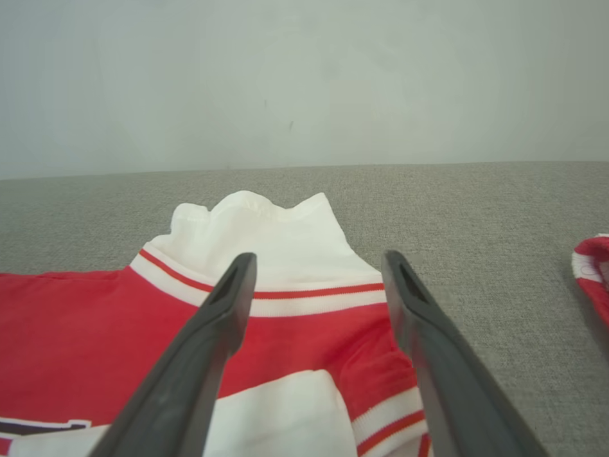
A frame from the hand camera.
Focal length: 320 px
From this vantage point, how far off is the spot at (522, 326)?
~146mm
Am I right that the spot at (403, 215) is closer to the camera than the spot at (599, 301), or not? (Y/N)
N
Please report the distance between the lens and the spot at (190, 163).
~545mm
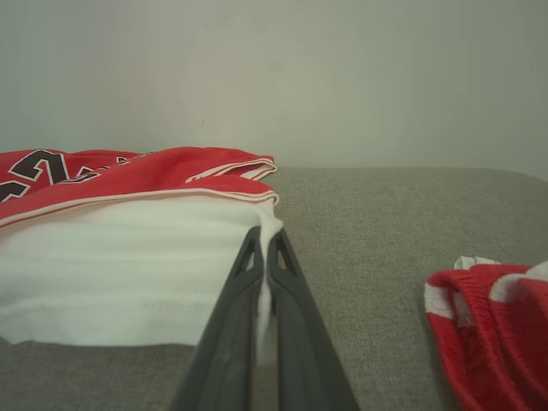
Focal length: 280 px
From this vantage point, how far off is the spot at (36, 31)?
~400mm
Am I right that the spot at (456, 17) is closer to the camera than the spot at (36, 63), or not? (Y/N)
Y
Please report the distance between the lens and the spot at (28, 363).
~131mm
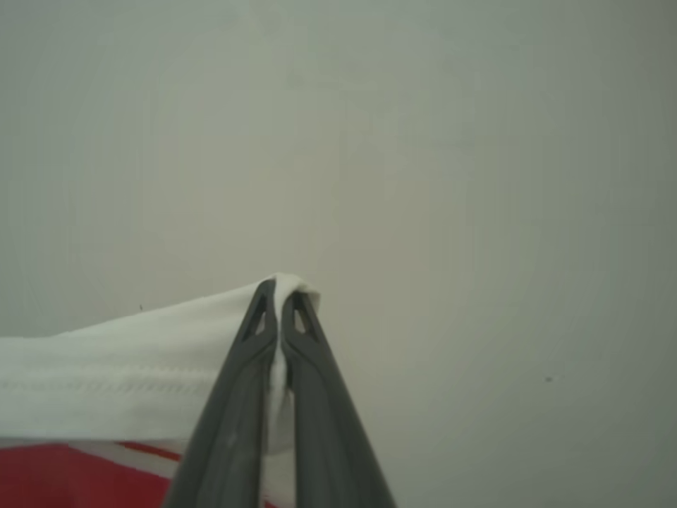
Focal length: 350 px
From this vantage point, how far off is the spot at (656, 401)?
~448mm
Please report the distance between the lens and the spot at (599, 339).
~444mm
